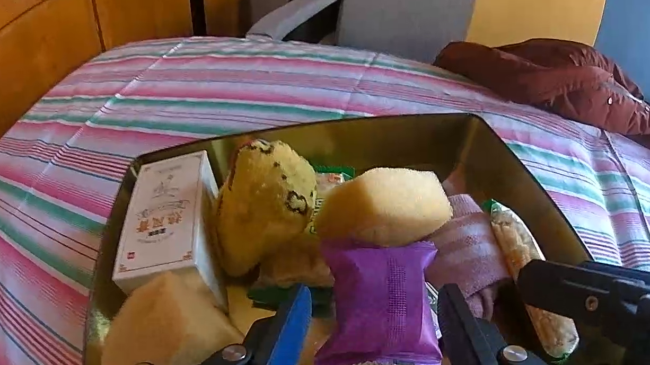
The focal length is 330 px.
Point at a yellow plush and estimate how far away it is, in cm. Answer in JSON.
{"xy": [264, 215], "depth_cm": 16.0}
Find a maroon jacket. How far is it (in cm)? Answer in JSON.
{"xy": [593, 88], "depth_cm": 33.1}
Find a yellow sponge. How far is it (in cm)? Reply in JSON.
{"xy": [386, 210], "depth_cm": 14.4}
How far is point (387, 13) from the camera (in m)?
0.820
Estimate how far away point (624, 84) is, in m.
0.454
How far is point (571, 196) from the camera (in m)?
0.274
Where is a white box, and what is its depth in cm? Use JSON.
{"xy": [164, 225], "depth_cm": 14.9}
